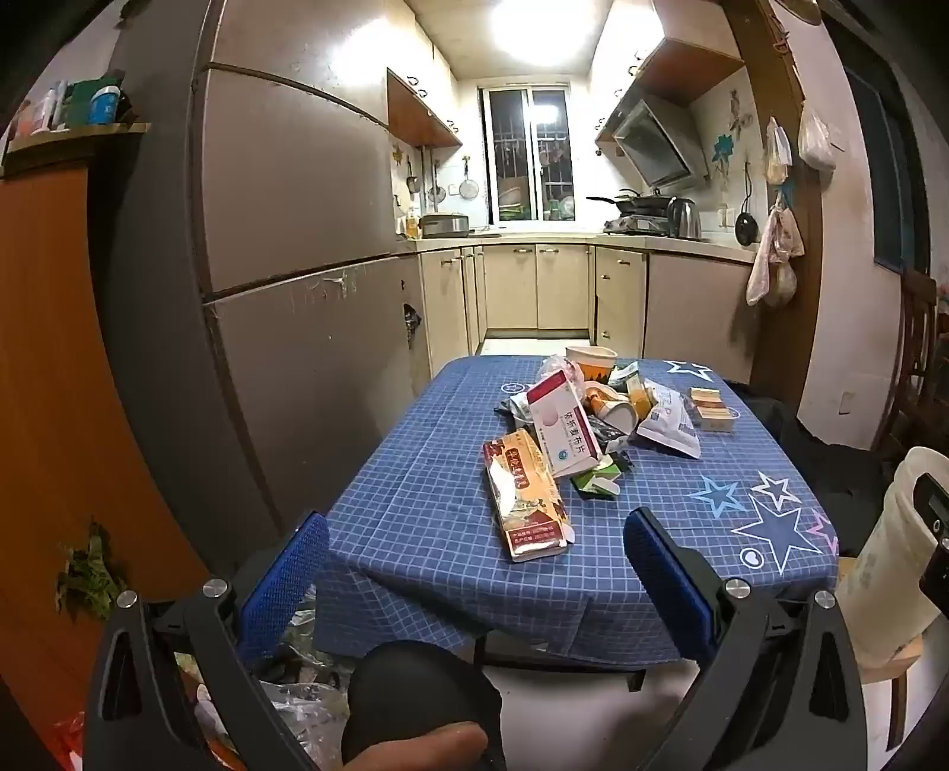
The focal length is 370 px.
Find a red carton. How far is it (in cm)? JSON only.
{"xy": [525, 496], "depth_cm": 35.5}
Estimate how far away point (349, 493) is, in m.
0.406
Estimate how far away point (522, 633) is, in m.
0.302
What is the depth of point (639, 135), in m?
1.564
